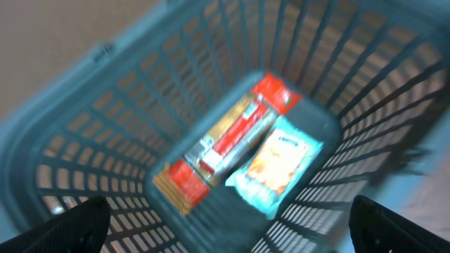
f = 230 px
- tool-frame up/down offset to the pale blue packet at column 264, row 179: 12 cm down
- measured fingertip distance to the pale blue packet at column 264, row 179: 21 cm
